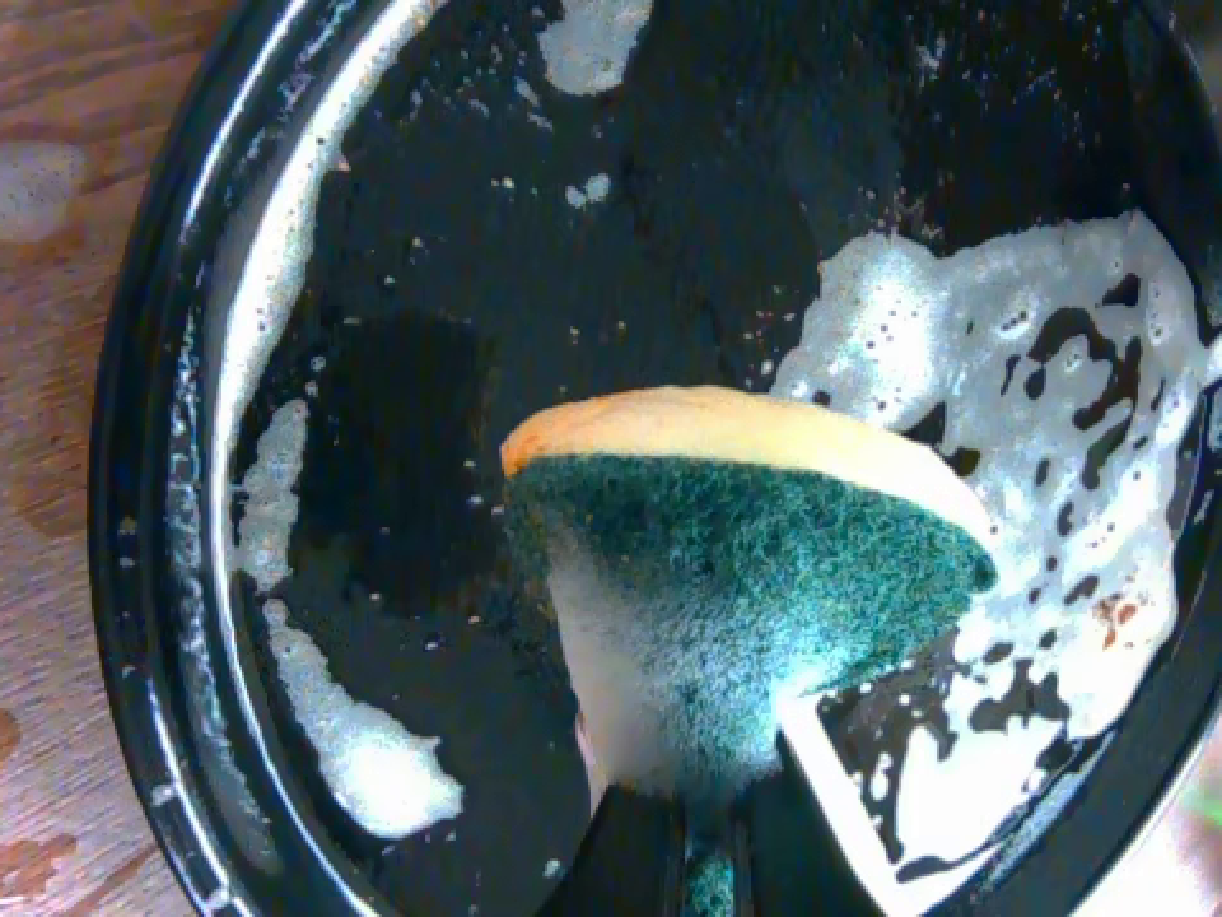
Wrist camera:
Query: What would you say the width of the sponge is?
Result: approximately 3.8 cm
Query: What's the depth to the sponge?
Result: approximately 7.3 cm
